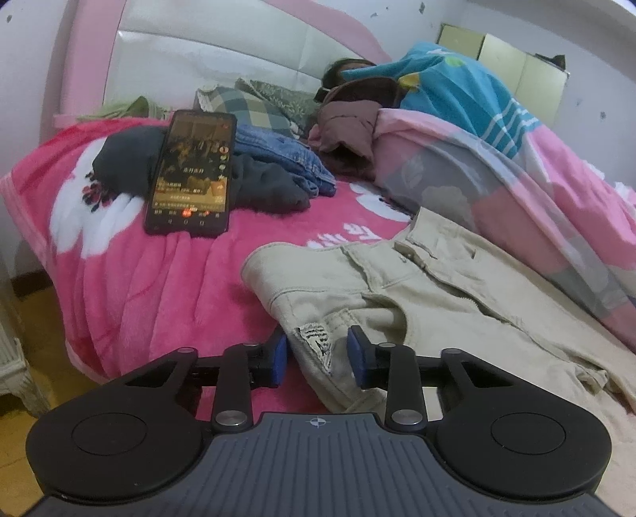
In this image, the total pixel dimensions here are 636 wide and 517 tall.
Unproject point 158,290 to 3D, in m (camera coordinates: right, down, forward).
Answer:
(-0.109, 0.020, 0.181)

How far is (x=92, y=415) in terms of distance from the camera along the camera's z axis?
51 mm

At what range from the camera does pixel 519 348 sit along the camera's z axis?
21.3 centimetres

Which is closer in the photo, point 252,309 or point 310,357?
point 310,357

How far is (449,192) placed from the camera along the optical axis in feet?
1.526

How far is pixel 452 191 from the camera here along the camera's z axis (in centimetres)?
46.2

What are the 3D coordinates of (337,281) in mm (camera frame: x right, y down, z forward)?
(11, 13, 188)

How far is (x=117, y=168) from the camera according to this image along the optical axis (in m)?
0.229

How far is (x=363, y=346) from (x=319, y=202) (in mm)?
316

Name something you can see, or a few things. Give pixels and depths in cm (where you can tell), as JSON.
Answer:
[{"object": "floor", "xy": [40, 358]}, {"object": "quilt", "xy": [497, 171], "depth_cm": 41.0}, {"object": "pink blanket", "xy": [167, 271], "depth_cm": 19.2}, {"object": "person", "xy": [335, 71]}, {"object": "printed label", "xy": [316, 338], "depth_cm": 14.3}, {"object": "pink headboard", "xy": [207, 52], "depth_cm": 60.8}]

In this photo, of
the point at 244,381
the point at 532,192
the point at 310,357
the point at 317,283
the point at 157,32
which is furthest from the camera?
the point at 157,32

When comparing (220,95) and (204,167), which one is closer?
(204,167)

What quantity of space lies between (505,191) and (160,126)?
503mm

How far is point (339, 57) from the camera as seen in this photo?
1.022m

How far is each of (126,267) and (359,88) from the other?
0.660 meters

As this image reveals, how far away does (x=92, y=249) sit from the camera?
201 mm

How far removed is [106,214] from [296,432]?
259 mm

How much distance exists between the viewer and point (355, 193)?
20.85 inches
